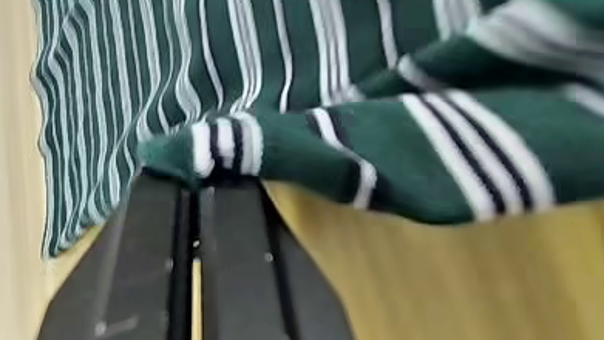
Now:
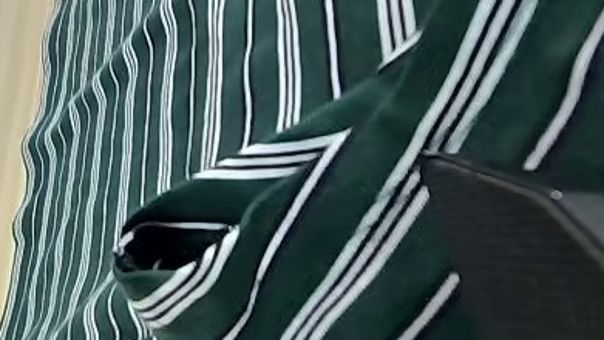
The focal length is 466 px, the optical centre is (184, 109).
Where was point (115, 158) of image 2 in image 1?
[110, 48]
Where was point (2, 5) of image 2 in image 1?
out of view
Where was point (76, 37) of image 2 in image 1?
out of view
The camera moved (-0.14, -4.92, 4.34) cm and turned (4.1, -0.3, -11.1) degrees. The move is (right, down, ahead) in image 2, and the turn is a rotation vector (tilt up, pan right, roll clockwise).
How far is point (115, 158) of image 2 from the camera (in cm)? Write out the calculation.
In image 1: (110, 48)
Lens distortion: small
Corrected for the turn = (110, 48) rotated by (-4.1, 0.3, 11.1) degrees = (123, 69)
Parallax in y = 69 - 158 = -89 px
Pixels from centre = 69 - 109 = -40 px
Depth = (focal length * move down - pixels from centre * move ahead) / parallax = (466 * (-4.92) - (-40) * 4.34) / (-89) = (-2292.72 - (-173.6)) / (-89) = -2119.12 / (-89) = 23.8 cm
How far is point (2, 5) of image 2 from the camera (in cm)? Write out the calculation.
In image 1: out of view, so can't triangulate
Depth: about 58.8 cm
